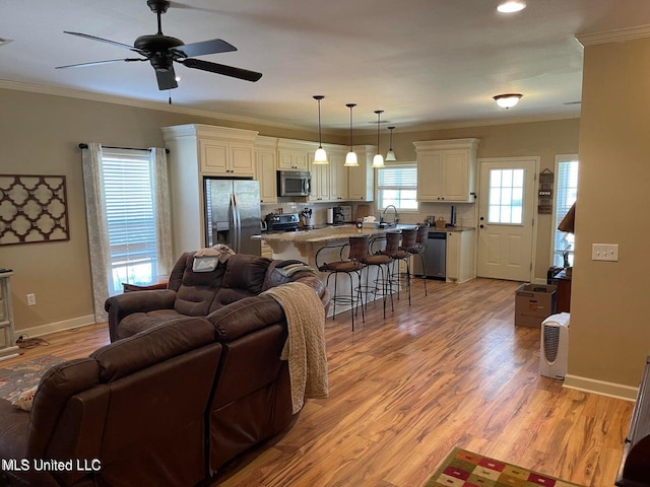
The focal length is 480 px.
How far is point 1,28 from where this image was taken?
3096 millimetres

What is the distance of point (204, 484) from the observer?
2.48 m

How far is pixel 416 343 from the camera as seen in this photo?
15.5 ft

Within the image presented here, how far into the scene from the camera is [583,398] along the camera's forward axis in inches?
137

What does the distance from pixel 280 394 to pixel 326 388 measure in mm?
293

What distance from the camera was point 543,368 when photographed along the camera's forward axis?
153 inches

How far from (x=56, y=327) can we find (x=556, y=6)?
5.47m

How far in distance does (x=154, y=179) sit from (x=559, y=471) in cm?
521

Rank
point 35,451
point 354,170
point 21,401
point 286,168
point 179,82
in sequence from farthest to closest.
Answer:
1. point 354,170
2. point 286,168
3. point 179,82
4. point 21,401
5. point 35,451

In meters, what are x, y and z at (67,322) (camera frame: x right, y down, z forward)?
(-2.89, 0.88, 5.32)

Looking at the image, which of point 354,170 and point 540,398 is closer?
point 540,398

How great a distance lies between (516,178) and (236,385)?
6.44 metres

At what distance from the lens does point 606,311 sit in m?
3.47

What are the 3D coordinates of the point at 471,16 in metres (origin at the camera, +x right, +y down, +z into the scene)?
(0.90, -1.40, 2.93)

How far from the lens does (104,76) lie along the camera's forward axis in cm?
444

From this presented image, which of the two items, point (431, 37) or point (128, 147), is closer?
point (431, 37)

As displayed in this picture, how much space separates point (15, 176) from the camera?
15.7 feet

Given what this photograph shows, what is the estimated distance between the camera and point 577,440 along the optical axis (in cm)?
290

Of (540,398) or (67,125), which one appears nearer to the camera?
(540,398)

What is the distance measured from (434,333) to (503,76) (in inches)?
105

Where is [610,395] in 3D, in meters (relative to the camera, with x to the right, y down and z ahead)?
(2.10, 1.12, 3.50)

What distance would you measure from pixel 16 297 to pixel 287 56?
3735 millimetres

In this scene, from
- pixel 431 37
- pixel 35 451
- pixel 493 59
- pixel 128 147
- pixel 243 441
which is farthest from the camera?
pixel 128 147
